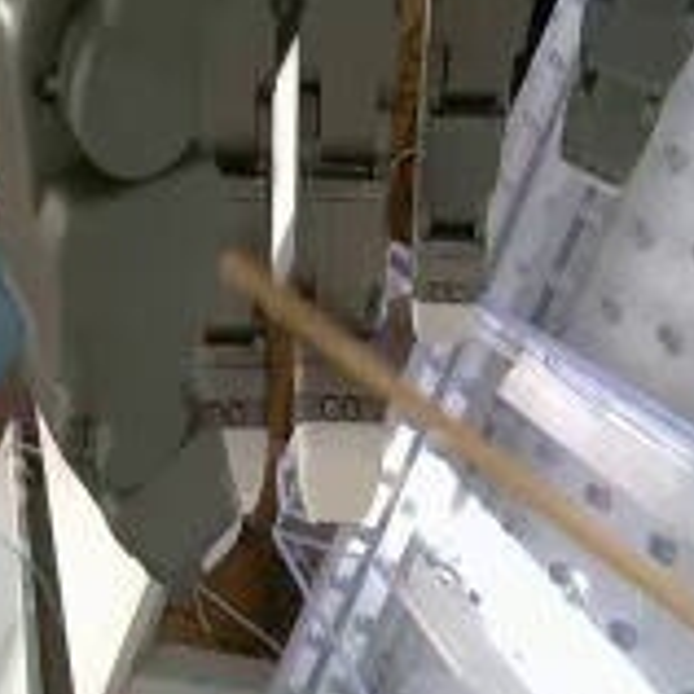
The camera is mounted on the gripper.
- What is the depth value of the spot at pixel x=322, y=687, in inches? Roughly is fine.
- It's about 12 in away.
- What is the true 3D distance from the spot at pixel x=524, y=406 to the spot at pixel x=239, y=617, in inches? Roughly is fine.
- It's about 57 in.
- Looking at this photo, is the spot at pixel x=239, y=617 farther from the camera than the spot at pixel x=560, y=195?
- yep
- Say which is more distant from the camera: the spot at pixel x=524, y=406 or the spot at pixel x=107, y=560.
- The farther one is the spot at pixel x=107, y=560.
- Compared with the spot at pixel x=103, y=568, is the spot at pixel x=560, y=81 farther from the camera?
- nope
